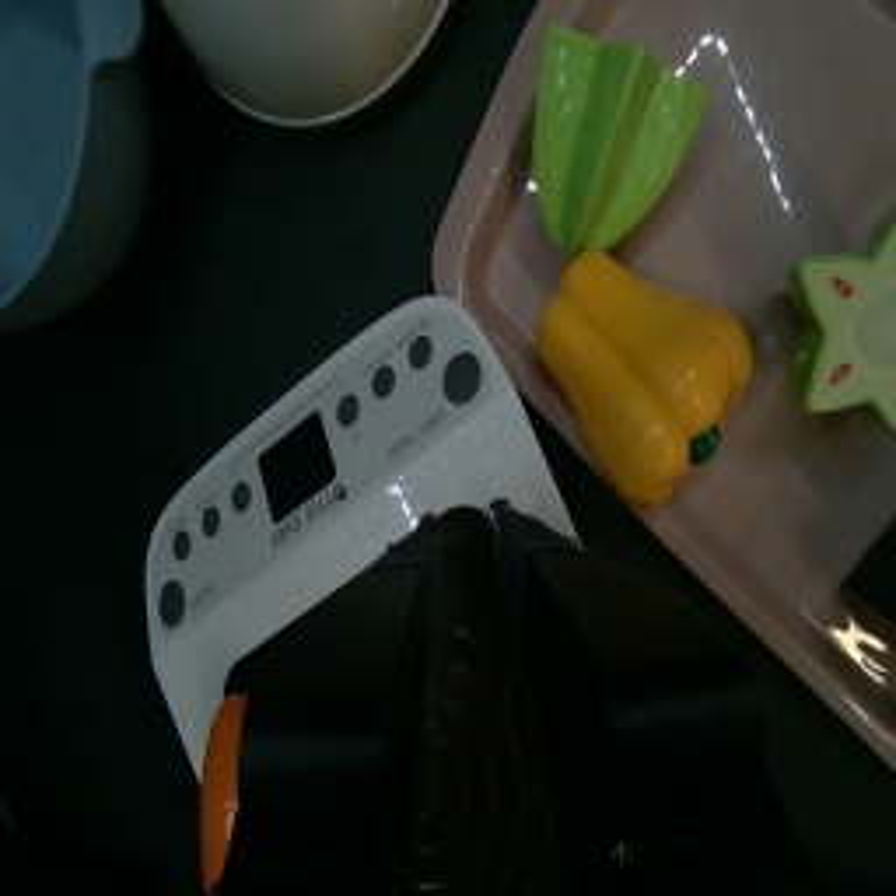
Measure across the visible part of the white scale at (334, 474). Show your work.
Actual size ~ 14.6 cm
Edge pixels: (151, 633), (518, 401)
Size in pixels = sqrt((518 - 151)**2 + (633 - 401)**2) = 434 px
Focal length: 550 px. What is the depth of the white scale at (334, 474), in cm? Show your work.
Depth = focal length * actual size / size in pixels = 550 * 14.6 / 434 = 18.5 cm
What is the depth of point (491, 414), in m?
0.170
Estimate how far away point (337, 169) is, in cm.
20.9
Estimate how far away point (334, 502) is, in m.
0.179
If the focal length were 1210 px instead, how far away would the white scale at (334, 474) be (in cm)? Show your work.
Depth = focal length * actual size / size in pixels = 1210 * 14.6 / 434 = 40.7 cm
